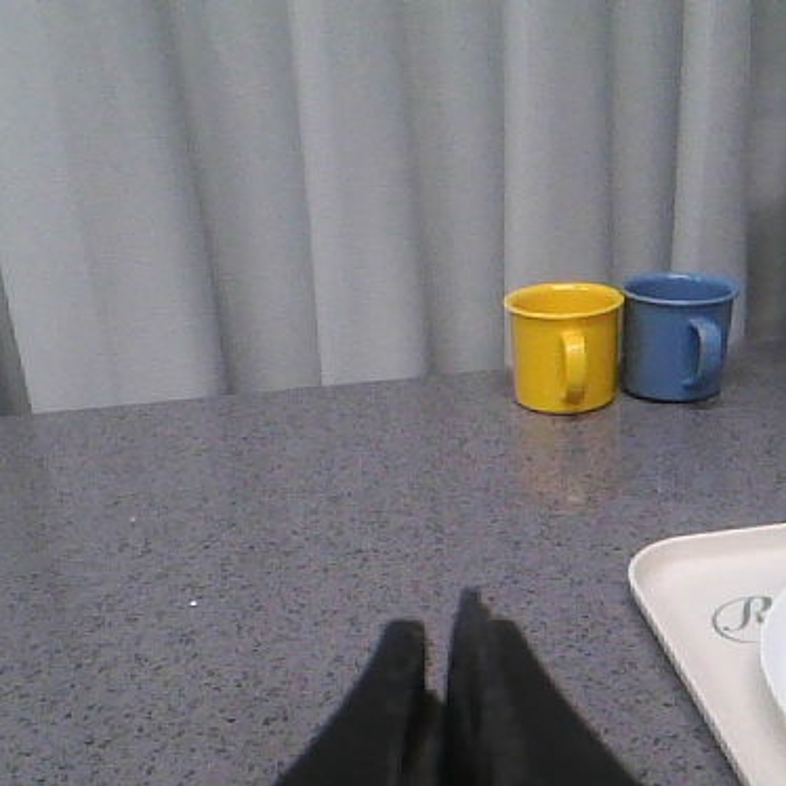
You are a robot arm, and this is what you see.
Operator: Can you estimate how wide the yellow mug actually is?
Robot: 65 mm
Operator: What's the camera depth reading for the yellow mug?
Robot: 628 mm
